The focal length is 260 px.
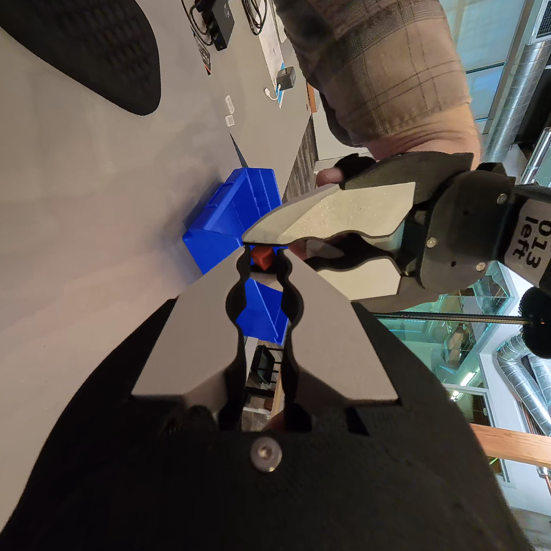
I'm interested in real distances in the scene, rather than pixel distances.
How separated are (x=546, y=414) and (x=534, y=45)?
3989 millimetres

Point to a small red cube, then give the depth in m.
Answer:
[260,258], 0.139 m

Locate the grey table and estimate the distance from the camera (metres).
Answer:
(56, 217), 0.230 metres

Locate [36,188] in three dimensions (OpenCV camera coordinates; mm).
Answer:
(-209, -76, 216)

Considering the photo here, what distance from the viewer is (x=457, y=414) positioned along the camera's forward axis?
62 millimetres

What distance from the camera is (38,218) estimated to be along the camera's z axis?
217mm

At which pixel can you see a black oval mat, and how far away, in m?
(72, 33), 0.229 m

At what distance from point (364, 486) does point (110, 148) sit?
1.179ft

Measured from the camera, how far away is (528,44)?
10.038ft

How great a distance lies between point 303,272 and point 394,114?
0.159 meters

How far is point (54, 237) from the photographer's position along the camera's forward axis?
22.9cm

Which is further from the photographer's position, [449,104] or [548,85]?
[548,85]

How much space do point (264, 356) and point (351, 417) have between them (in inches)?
99.17

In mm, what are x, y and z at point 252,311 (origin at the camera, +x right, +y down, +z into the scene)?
(-45, 66, 475)

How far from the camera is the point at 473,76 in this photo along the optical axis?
3.963 m

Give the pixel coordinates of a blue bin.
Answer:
[222,221]

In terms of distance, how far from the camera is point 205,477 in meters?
0.046

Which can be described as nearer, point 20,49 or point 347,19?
point 347,19

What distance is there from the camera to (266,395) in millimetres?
1989

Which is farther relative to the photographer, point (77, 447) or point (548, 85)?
point (548, 85)

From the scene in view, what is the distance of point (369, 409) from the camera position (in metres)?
0.063
